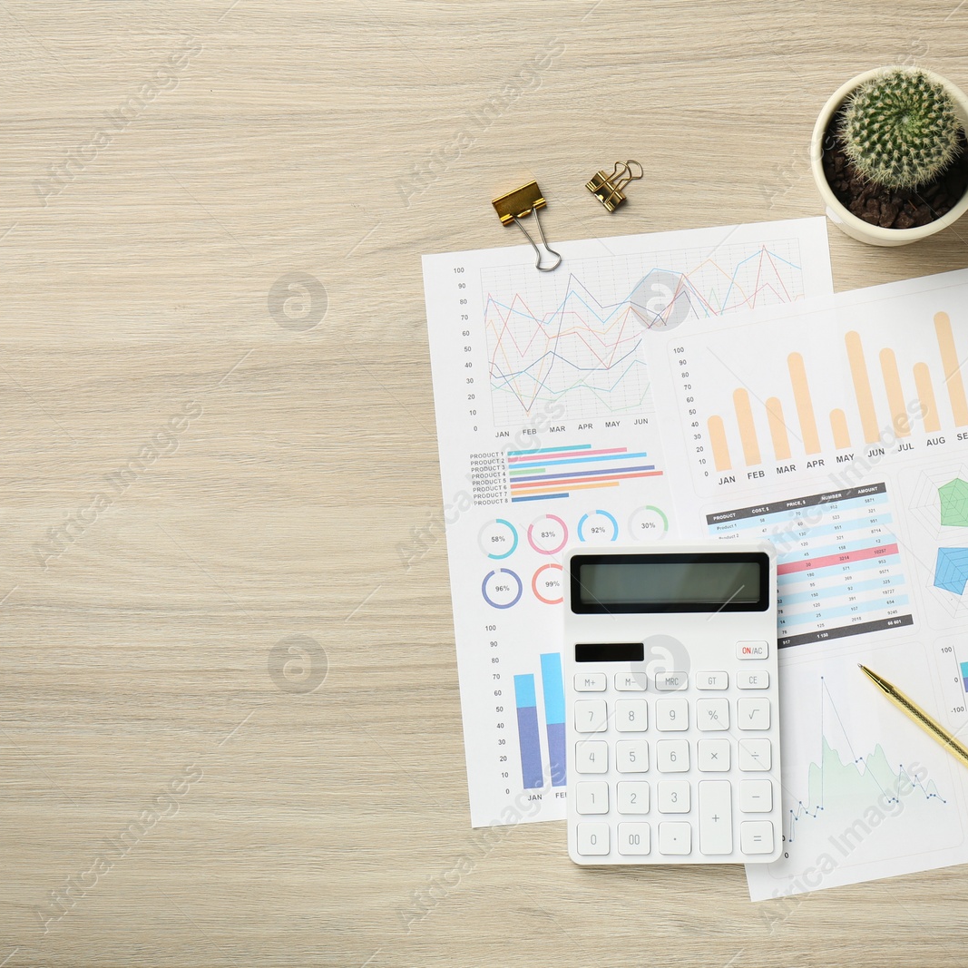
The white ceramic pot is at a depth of 48.7 cm.
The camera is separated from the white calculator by 51.5 cm.
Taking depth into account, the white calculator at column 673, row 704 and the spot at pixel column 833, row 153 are 27.8 cm apart.
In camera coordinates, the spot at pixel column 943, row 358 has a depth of 52.5 cm.
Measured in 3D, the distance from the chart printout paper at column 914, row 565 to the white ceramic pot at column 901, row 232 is 16.5 cm.
